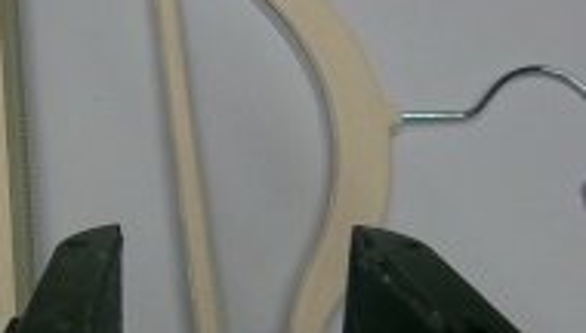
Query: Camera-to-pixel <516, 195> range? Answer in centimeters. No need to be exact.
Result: 24 centimeters
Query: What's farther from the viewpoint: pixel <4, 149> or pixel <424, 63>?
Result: Pixel <424, 63>
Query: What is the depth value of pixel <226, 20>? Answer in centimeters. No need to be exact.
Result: 23 centimeters
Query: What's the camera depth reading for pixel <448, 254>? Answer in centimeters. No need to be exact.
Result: 23 centimeters
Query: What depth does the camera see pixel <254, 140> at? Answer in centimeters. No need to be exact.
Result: 22 centimeters
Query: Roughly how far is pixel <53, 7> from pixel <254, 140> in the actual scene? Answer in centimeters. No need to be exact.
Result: 8 centimeters
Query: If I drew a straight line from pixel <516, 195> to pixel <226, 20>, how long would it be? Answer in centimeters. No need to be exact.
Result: 11 centimeters
